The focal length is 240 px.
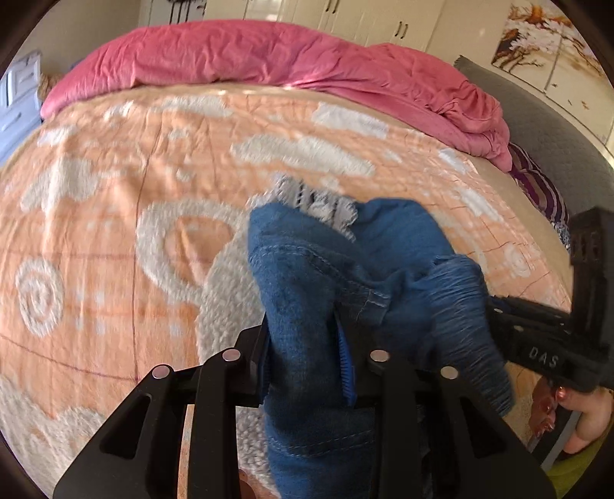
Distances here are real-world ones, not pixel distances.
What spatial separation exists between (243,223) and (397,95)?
25.19 inches

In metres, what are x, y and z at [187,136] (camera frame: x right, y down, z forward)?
(-0.144, -0.144, 0.238)

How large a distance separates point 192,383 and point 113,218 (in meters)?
0.157

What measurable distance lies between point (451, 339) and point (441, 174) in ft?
1.191

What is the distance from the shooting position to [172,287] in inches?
5.16

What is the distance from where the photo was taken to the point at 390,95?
1.721 feet

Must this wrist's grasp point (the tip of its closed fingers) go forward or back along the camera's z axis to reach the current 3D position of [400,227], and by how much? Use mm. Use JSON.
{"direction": "forward", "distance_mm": 54}

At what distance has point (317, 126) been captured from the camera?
335 mm

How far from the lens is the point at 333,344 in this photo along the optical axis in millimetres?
99

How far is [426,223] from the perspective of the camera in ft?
0.621

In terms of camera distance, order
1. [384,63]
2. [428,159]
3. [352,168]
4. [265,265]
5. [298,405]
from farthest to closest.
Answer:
[384,63]
[428,159]
[352,168]
[265,265]
[298,405]

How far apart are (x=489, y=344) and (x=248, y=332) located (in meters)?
0.123

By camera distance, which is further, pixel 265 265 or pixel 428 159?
pixel 428 159

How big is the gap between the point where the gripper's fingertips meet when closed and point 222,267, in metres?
0.063

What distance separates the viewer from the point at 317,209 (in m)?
0.160

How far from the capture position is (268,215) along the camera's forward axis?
0.467 feet

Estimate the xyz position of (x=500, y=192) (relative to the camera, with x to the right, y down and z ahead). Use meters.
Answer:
(0.560, -0.175, 0.483)

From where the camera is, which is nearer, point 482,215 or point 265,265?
point 265,265

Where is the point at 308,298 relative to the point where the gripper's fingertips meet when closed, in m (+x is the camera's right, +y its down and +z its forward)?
(0.002, -0.014, -0.024)

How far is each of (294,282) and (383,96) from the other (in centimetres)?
65.6

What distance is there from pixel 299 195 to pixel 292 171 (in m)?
0.095

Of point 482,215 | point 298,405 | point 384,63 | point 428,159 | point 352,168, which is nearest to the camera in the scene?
point 298,405

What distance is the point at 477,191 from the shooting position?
0.378 metres

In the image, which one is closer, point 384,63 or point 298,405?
point 298,405

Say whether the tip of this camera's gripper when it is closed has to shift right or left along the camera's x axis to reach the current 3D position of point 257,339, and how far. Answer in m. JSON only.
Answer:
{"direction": "left", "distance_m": 0.019}

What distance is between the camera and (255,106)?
0.334 m

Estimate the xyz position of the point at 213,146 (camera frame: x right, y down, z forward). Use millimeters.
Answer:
(-104, -123, 237)
